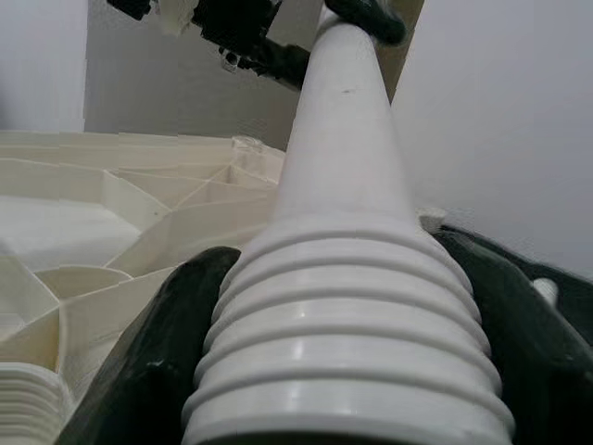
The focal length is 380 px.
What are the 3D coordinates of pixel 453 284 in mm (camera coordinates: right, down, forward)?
(26, 11, 61)

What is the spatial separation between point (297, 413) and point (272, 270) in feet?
0.068

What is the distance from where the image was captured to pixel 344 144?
0.083 meters

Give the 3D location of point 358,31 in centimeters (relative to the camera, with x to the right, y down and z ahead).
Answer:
(2.9, -8.6, 17.3)

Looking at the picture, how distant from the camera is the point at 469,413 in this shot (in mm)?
57

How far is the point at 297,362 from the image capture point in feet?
0.185

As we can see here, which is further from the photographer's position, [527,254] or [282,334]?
[527,254]

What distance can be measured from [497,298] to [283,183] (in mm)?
46

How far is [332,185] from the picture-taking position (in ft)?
0.238

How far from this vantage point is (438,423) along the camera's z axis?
0.053m

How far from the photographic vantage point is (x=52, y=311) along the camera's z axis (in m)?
0.162

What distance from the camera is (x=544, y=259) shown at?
490mm

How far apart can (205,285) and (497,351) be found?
5.3cm

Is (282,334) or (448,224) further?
(448,224)

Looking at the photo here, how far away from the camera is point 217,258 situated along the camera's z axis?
0.255 ft

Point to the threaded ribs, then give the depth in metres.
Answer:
(343, 371), 0.056 metres
